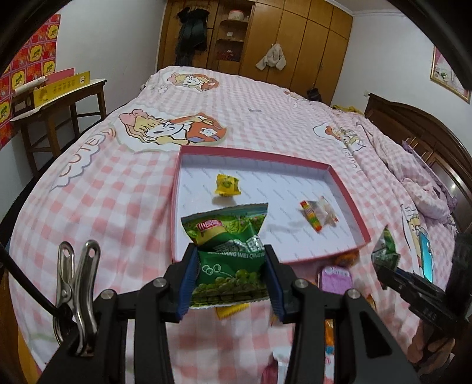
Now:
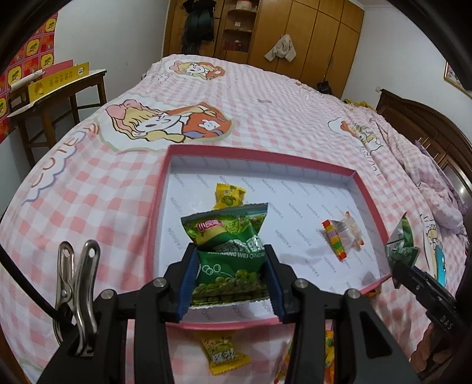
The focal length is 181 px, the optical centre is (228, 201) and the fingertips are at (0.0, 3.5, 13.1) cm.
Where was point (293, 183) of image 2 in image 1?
[276, 175]
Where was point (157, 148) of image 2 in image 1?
[167, 149]
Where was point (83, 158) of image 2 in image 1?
[105, 155]
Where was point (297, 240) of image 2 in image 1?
[280, 215]
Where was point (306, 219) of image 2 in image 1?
[287, 201]
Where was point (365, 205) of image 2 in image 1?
[339, 193]
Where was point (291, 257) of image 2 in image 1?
[276, 226]
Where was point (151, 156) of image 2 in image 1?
[164, 155]
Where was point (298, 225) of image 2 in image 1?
[280, 205]
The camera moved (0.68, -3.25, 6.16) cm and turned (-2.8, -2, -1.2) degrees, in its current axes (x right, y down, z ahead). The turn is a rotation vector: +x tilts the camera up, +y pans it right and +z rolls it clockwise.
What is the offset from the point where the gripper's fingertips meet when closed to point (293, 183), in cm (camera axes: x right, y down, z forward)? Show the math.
Match in image 1: (276, 175)
Lens distortion: small
Corrected for the turn = (276, 175) rotated by (2.8, 2, 1.2) degrees = (284, 167)
Parallax in y = 167 - 183 = -16 px
Pixels from centre = 167 - 201 = -34 px
Depth = (focal length · move down - pixels from centre · move ahead) / parallax = (181 · (-3.25) - (-34) · 6.16) / (-16) = (-588.25 - (-209.44)) / (-16) = -378.81 / (-16) = 23.7 cm
Right of the camera ≈ 8.9 cm
Down from the camera ≈ -2.5 cm
Offset = (right, down, depth) - fingertips = (8.9, -2.5, 23.7) - (0.0, 3.5, 13.1) = (8.9, -6.0, 10.6) cm
Is that point where the fingertips would close? no
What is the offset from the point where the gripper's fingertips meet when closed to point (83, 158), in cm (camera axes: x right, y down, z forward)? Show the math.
Match in image 1: (105, 155)
Lens distortion: too large to triangulate
Depth by eye ≈ 18.5 cm
Right of the camera ≈ -20.1 cm
Down from the camera ≈ -6.0 cm
Offset = (right, down, depth) - fingertips = (-20.1, -6.0, 18.5) - (0.0, 3.5, 13.1) = (-20.1, -9.5, 5.4) cm
Is that point where the fingertips would close? no
